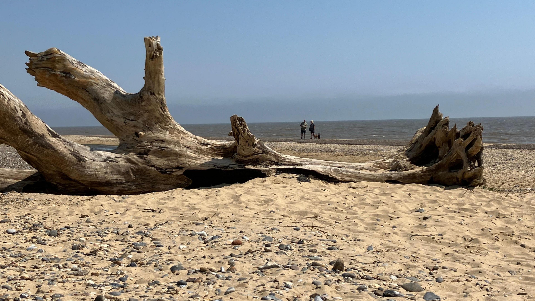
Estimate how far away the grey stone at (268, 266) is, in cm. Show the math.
Edges: (257, 267), (281, 265)
Real size: about 24.7 cm
Apparent size = sqrt((281 - 257)^2 + (267 - 265)^2) = 24 px
Focal length: about 400 px
Distance = focal length * real size / apparent size = 400 * 24.7 / 24 = 411.7 cm
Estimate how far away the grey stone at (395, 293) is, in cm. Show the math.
Edges: (383, 295), (404, 295)
Real size: about 19.3 cm
Apparent size = 404 - 383 = 21 px
Distance = focal length * real size / apparent size = 400 * 19.3 / 21 = 367.6 cm
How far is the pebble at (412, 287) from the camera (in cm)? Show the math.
Edges: (401, 286), (422, 286)
Real size: about 19.7 cm
Apparent size = 422 - 401 = 21 px
Distance = focal length * real size / apparent size = 400 * 19.7 / 21 = 375.2 cm
